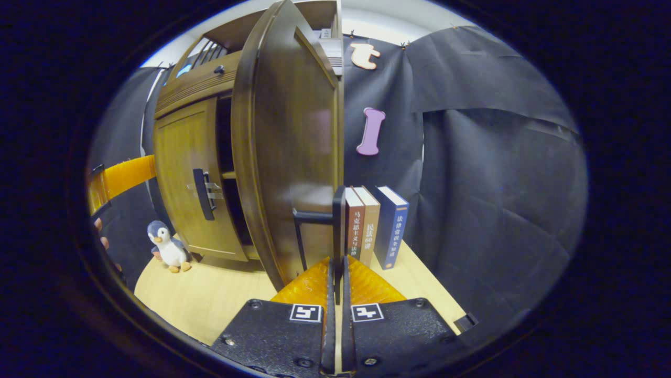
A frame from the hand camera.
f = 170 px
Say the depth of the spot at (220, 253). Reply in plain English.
From where the picture was taken, the spot at (220, 253) is about 410 mm away.
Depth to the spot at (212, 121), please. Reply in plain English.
The z-distance from the camera to the spot at (212, 121) is 269 mm.
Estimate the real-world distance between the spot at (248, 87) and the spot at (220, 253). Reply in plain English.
The distance separating the spot at (248, 87) and the spot at (220, 253) is roughly 547 mm.
